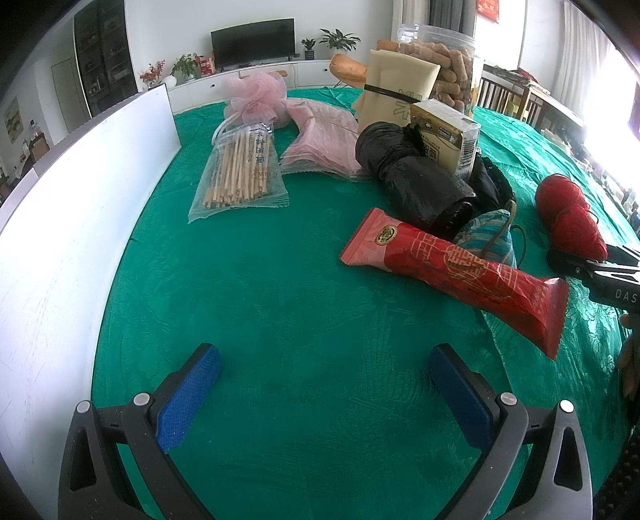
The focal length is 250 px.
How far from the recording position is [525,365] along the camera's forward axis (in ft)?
0.361

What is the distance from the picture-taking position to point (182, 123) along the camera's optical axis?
0.319m

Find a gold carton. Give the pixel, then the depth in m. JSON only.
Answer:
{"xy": [447, 132], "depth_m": 0.137}

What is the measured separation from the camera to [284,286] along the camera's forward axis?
14.6cm

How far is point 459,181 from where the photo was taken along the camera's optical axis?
13.2cm

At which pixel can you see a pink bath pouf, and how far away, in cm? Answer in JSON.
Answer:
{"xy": [256, 95], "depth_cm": 21.0}

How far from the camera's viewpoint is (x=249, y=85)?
19.9 cm

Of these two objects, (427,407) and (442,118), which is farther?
(442,118)

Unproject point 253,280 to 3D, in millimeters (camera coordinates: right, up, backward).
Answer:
(-43, -3, -148)

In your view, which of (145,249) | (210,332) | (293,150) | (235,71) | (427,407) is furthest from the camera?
(235,71)

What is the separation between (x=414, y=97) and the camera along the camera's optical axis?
181 mm

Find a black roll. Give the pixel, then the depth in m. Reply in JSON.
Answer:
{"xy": [416, 180], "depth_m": 0.142}

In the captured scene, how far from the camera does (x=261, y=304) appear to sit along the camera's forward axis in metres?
0.139

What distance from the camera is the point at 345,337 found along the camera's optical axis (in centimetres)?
12.8

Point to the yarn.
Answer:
[567, 216]

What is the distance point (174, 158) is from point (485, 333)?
359 millimetres

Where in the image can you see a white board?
(80,192)

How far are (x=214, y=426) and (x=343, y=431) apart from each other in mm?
65

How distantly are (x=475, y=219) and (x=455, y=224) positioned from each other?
0.016 m

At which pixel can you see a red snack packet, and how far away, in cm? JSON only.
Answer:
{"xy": [452, 272], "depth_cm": 11.4}

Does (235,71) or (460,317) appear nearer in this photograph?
(460,317)

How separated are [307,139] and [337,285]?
14.2 centimetres

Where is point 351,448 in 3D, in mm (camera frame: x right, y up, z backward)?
(13, -82, -95)
